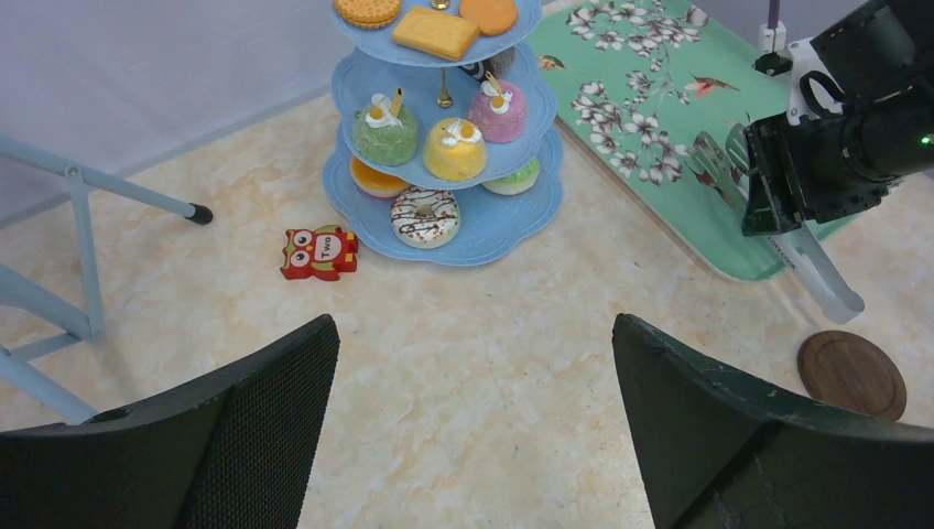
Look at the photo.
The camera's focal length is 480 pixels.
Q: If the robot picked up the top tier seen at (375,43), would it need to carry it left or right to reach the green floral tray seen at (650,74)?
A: right
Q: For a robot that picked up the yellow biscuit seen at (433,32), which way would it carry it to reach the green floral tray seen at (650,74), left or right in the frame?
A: right
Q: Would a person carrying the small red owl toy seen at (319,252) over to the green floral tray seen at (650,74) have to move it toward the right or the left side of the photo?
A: right
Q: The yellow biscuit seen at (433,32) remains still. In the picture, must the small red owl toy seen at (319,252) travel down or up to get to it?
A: up
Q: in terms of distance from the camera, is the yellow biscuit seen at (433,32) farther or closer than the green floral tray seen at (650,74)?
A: closer
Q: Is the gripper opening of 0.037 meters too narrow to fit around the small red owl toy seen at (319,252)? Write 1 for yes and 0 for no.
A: 1
